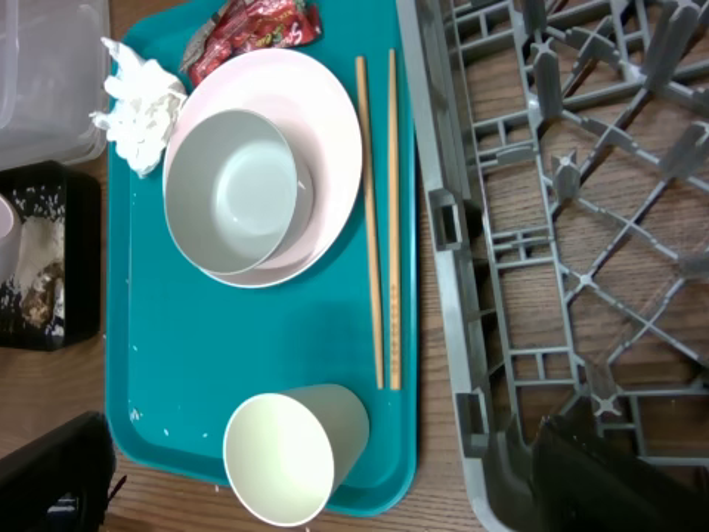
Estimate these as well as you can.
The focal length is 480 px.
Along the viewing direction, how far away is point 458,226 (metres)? From the viewpoint of this photo, point 458,226 is 0.246 m away.
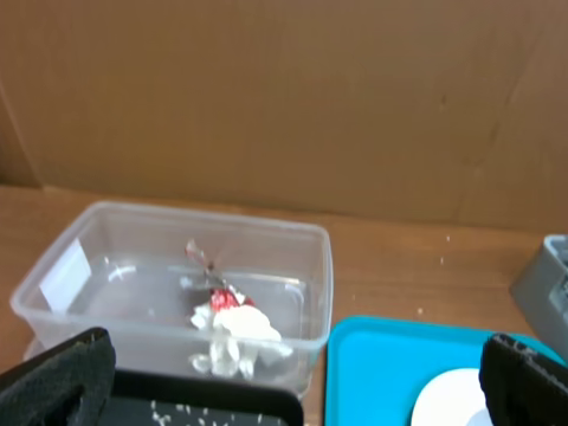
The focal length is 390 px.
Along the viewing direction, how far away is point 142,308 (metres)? From the viewpoint of this photo, point 142,308 is 0.502 m away.
